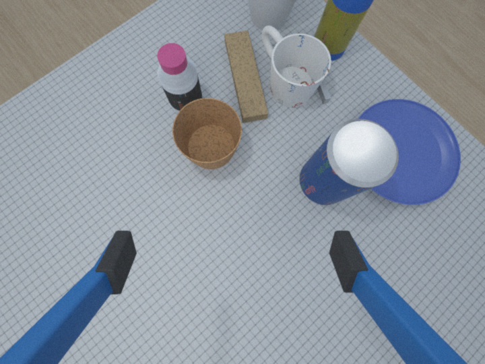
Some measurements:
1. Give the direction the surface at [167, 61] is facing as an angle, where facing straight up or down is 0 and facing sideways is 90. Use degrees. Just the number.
0
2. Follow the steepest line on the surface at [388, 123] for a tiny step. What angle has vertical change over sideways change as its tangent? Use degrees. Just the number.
0
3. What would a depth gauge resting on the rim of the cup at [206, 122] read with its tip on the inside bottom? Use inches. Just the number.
2.2
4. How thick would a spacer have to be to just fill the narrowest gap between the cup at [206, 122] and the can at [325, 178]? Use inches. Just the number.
3.3
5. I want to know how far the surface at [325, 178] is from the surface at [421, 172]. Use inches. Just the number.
7.3
